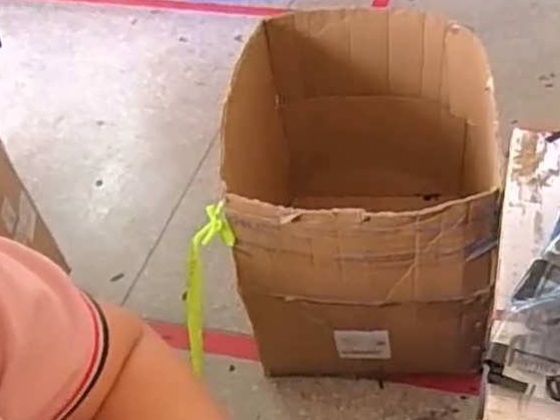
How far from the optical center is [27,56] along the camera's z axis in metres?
2.312

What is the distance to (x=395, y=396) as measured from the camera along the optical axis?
129.5cm

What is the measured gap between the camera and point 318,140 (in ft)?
5.118

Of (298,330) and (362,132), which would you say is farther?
(362,132)

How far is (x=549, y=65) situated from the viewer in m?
1.975

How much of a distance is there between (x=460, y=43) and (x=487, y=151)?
0.248 metres

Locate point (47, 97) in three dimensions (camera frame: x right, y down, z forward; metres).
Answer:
(-0.688, -0.333, 2.176)

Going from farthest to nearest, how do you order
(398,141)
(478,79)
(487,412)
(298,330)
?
1. (398,141)
2. (478,79)
3. (298,330)
4. (487,412)

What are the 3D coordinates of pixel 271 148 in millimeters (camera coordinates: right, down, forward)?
(-13, -140, 1578)

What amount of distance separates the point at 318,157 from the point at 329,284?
539 millimetres

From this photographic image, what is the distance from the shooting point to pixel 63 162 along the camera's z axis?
1.939 m

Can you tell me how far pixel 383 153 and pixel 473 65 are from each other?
11.84 inches

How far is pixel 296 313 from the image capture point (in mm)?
1178

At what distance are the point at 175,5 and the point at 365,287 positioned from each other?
1.644 metres

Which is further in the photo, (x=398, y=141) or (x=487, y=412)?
(x=398, y=141)

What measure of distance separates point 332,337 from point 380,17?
64.0cm

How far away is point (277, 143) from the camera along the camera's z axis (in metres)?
1.590

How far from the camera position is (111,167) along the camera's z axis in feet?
6.146

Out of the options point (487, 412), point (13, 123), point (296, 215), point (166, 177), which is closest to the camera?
point (487, 412)

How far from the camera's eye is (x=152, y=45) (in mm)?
2274

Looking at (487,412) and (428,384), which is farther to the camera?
(428,384)

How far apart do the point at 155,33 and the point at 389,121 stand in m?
1.095

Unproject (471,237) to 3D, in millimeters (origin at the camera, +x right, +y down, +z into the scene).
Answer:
(297, 43, 998)
